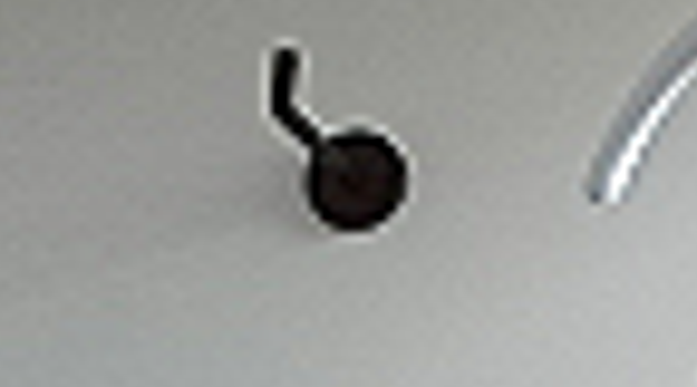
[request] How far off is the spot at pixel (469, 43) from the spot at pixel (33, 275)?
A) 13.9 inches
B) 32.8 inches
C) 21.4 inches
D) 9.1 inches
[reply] D) 9.1 inches
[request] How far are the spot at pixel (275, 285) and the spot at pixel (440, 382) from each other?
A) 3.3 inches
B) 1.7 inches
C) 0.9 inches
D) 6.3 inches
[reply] A) 3.3 inches
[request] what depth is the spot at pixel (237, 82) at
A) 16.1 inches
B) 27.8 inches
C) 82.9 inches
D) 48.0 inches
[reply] A) 16.1 inches
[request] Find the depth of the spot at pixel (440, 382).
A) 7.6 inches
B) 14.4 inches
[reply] B) 14.4 inches
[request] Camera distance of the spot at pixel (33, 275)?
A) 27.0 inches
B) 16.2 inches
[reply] B) 16.2 inches
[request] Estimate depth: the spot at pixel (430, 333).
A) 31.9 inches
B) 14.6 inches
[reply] B) 14.6 inches
